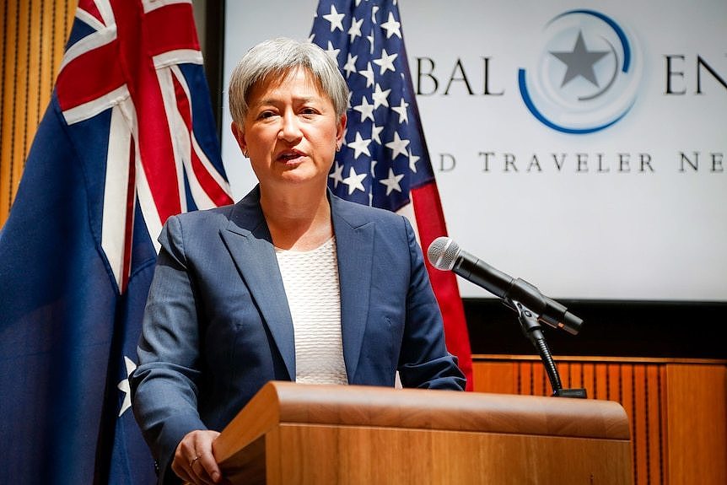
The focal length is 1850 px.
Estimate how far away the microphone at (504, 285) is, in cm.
248.2
